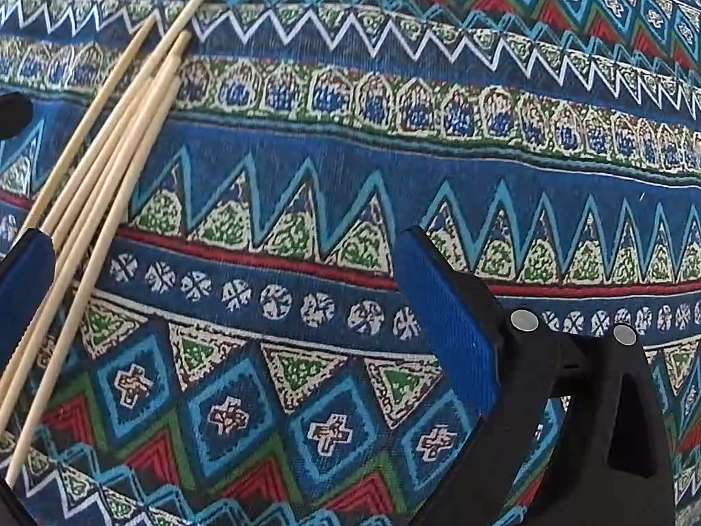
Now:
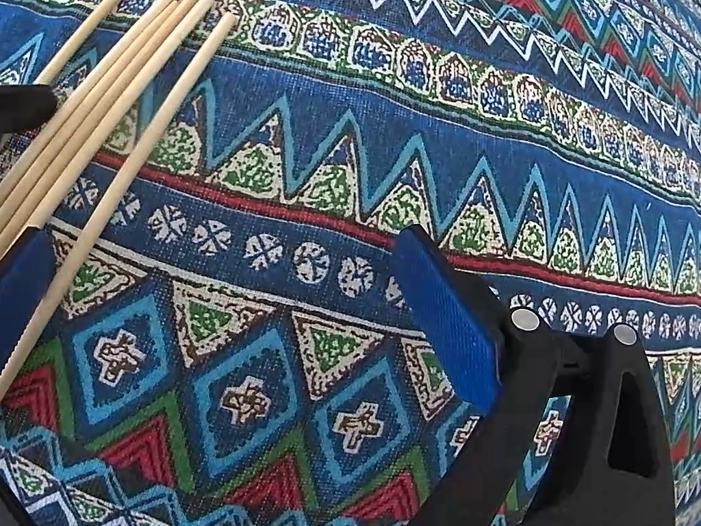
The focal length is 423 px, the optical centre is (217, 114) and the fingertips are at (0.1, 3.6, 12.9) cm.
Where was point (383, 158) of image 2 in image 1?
[342, 199]
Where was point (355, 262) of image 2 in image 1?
[316, 297]
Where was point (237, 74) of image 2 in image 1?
[207, 138]
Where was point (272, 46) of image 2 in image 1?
[237, 107]
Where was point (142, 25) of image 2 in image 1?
[124, 103]
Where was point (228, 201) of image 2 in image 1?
[207, 254]
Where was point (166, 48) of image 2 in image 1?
[143, 121]
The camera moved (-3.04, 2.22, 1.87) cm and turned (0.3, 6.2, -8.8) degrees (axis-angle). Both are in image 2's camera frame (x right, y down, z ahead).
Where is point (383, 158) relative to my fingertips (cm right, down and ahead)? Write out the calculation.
Same point in image 1: (342, 199)
Lens distortion: small
With the camera's turn undone = (342, 199) rotated by (-0.3, -6.2, 8.8) degrees = (280, 214)
Parallax in x = 280 - 383 = -103 px
Pixels from centre = 280 - 217 = 63 px
Depth = (focal length * move right - pixels from centre * move ahead) / parallax = (423 * (-3.04) - 63 * 1.87) / (-103) = (-1285.92 - 117.81) / (-103) = -1403.73 / (-103) = 13.6 cm
Right of the camera ≈ 5.7 cm
Down from the camera ≈ 1.5 cm
From the fingertips = (right, down, depth) - fingertips = (5.7, 1.5, 13.6) - (0.1, 3.6, 12.9) = (5.6, -2.1, 0.7) cm
Between the fingers? no
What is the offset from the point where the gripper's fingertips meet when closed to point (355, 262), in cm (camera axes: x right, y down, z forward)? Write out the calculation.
Same point in image 1: (316, 297)
Lens distortion: large, but it has little effect on this depth
With the camera's turn undone = (316, 297) rotated by (-0.3, -6.2, 8.8) degrees = (240, 306)
Parallax in x = 240 - 355 = -115 px
Pixels from centre = 240 - 217 = 23 px
Depth = (focal length * move right - pixels from centre * move ahead) / parallax = (423 * (-3.04) - 23 * 1.87) / (-115) = (-1285.92 - 43.01) / (-115) = -1328.93 / (-115) = 11.6 cm
Right of the camera ≈ 4.1 cm
Down from the camera ≈ 4.4 cm
From the fingertips = (right, down, depth) - fingertips = (4.1, 4.4, 11.6) - (0.1, 3.6, 12.9) = (4.0, 0.8, -1.3) cm
Between the fingers? maybe
